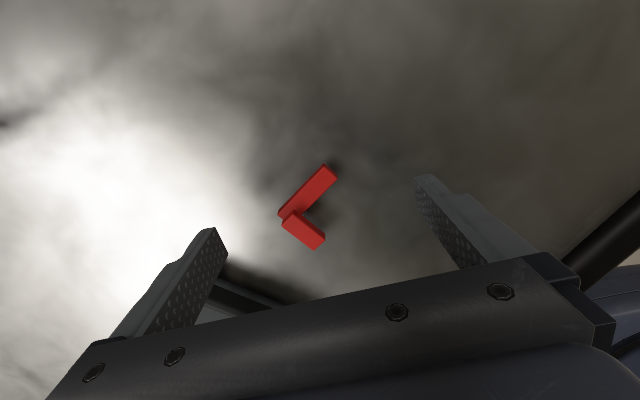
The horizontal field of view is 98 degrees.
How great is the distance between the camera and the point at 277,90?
0.515 feet

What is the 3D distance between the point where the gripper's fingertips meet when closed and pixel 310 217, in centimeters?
3.5

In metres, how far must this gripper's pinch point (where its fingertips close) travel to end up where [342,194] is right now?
0.036

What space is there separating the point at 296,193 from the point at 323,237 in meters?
0.033

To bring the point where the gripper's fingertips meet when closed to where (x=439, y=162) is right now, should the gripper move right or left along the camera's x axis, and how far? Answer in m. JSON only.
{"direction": "right", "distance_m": 0.077}

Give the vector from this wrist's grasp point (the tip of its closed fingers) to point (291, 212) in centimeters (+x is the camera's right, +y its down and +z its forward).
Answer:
(-1.5, -0.2, 2.0)

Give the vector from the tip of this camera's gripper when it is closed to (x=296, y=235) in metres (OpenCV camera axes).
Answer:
(-0.012, 0.013, 0.022)

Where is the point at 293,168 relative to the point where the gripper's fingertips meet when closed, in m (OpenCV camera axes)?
(-0.014, -0.030, 0.020)

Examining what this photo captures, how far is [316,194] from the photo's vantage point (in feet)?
0.573

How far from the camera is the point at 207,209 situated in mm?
188

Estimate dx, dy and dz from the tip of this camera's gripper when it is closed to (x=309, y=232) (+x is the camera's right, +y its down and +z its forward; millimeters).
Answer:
(-4, 11, 21)

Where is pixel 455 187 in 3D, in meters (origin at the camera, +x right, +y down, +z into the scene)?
(0.088, -0.008, 0.182)

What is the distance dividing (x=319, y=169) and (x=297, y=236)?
0.147 ft

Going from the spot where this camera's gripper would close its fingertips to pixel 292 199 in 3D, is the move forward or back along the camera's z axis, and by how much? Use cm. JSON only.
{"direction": "forward", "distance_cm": 2.1}

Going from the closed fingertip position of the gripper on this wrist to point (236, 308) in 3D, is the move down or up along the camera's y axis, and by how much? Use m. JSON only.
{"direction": "down", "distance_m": 0.065}

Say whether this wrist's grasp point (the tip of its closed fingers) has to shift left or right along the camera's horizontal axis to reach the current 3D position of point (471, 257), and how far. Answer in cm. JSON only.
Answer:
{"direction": "right", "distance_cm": 5.2}

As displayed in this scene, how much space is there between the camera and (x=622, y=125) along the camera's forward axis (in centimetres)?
16.6

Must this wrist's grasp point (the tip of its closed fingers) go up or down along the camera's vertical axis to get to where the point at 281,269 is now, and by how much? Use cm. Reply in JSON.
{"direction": "down", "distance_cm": 4.2}

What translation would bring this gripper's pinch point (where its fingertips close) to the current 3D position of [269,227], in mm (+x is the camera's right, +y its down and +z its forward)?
(-32, 9, 38)

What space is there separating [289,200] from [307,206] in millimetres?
12
